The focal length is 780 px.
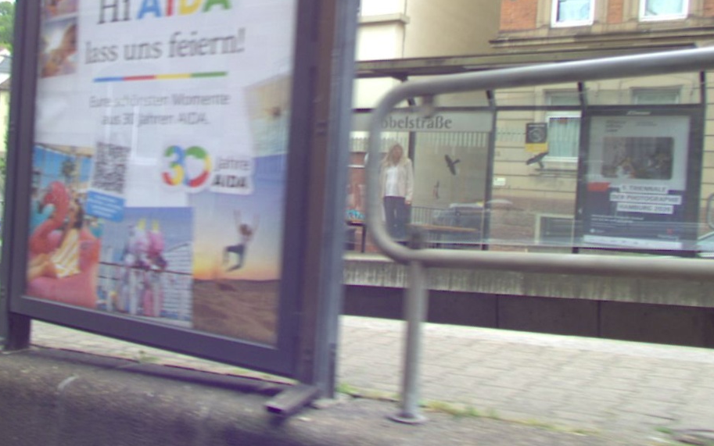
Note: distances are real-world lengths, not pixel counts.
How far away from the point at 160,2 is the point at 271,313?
10.0 meters

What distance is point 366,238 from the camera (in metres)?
2.25

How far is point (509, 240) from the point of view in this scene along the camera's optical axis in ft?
6.69

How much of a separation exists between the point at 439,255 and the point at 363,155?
32 centimetres

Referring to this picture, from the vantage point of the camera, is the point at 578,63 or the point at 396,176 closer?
the point at 578,63

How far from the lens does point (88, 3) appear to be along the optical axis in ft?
8.95

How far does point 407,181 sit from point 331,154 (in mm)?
218

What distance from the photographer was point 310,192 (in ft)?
7.24

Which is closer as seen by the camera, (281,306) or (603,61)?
(603,61)

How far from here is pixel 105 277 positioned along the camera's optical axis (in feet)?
45.5

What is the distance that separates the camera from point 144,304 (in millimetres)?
13453

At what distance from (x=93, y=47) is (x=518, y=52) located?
4.83 feet

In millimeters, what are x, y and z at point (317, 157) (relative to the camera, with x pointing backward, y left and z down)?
(-2183, 111, -176)

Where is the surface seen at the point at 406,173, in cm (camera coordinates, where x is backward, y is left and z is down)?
(-219, -13, -13)

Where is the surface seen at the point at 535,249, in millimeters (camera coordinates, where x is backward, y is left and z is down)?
(-2013, -415, 60)

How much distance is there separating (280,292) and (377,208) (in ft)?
33.5

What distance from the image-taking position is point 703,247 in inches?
74.1

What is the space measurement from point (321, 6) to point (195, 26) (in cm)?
49

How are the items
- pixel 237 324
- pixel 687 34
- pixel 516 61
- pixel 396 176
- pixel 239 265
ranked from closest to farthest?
pixel 687 34 < pixel 516 61 < pixel 396 176 < pixel 239 265 < pixel 237 324

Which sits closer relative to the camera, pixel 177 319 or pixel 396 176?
pixel 396 176

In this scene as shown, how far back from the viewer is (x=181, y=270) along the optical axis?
12.2 m

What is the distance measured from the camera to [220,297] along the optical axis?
502 inches

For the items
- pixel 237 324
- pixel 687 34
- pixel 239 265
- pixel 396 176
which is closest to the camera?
pixel 687 34
